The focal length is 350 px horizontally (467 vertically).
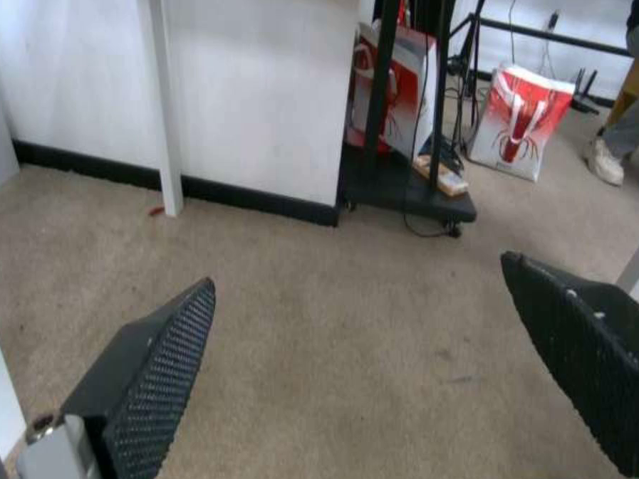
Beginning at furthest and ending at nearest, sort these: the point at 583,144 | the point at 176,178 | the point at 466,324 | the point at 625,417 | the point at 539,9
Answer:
the point at 539,9 > the point at 583,144 > the point at 176,178 > the point at 466,324 > the point at 625,417

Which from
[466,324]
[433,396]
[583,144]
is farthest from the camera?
[583,144]

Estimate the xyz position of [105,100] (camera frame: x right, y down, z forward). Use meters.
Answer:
(-0.545, -0.265, 0.897)

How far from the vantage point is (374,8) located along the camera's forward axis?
124.9 cm

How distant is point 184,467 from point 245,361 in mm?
173

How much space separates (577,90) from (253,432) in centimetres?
316.8

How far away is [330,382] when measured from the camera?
2.072ft

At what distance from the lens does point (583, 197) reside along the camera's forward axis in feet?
4.608

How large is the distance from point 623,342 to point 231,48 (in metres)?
0.862

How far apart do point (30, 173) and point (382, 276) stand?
3.167 ft

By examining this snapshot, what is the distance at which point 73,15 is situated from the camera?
2.681 feet

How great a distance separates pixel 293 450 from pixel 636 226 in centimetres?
150.4

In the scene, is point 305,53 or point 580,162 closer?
point 305,53

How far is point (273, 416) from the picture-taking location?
0.571 metres

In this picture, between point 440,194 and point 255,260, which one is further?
point 440,194

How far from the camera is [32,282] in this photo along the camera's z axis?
0.703 metres

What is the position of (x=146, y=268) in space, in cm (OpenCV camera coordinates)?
(-38.1, 5.0, 77.4)

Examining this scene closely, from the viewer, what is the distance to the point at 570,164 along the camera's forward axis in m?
1.653

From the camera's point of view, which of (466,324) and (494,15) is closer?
(466,324)

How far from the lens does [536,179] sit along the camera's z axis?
1.432m

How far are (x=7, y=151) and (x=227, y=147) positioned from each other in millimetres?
573

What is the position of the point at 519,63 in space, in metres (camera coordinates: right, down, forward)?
(1.535, -1.007, 2.607)

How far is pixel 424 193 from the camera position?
1.035 m
